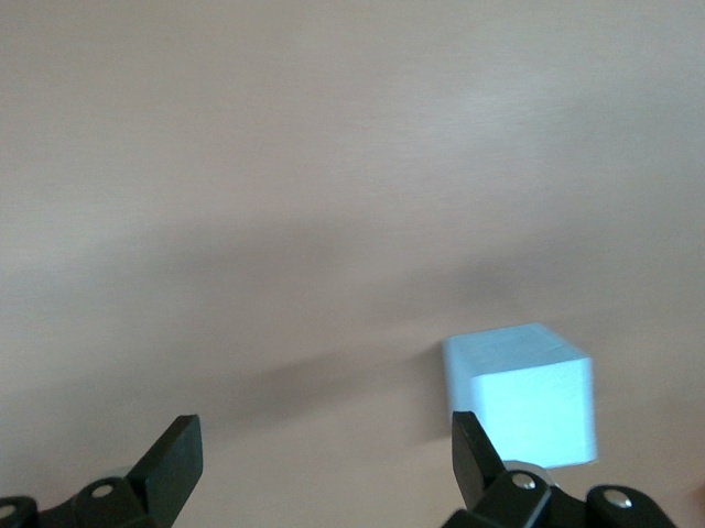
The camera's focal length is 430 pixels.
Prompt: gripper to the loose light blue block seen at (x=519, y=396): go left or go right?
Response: Right, as far as I can tell.

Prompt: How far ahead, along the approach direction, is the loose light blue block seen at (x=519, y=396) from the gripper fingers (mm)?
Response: Roughly 58 millimeters ahead of the tips.

